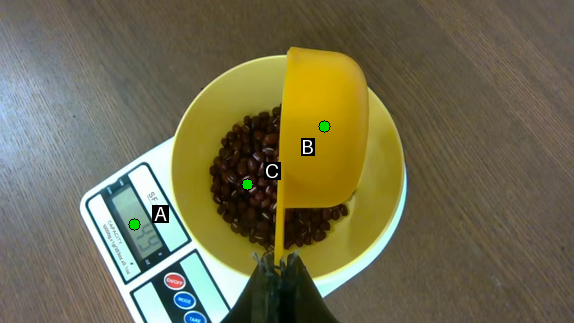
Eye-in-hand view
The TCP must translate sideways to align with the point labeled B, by 1.5 cm right.
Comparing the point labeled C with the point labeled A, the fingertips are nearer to the point labeled C.
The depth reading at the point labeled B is 11.1 cm.
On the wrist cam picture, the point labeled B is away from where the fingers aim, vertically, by 3.7 cm up.
